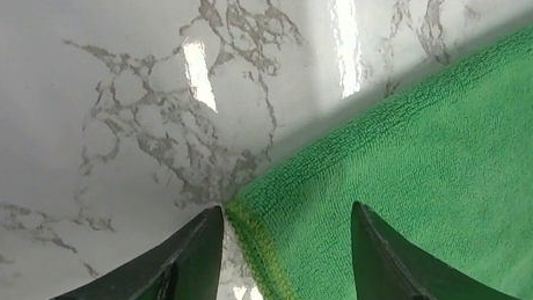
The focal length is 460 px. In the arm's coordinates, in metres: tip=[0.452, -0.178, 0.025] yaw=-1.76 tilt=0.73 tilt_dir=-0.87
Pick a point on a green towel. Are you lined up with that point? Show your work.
Green towel: pixel (510, 165)
Spot straight below the gripper: (279, 211)
Error right in the picture ≈ 0.128 m
Error up in the picture ≈ -0.009 m (measured in the arm's xy plane; from this camera angle, the point appears above the landing spot)
Picture right, in the arm's axes = (cos(yaw), sin(yaw)) = (cos(-1.76), sin(-1.76)) = (-0.188, -0.982)
Picture up, in the arm's axes = (-sin(yaw), cos(yaw)) = (0.982, -0.188)
Move = error right × picture right + error up × picture up = 0.128 × (-0.188, -0.982) + (-0.009) × (0.982, -0.188) = (-0.033, -0.124) m
Target = tip + move = (0.452, -0.178) + (-0.033, -0.124) = (0.419, -0.302) m
Distance to move = √((-0.033)² + (-0.124)²) = 0.128 m
Lined up (within 0.02 m)? 0.128 ≥ 0.02, so no
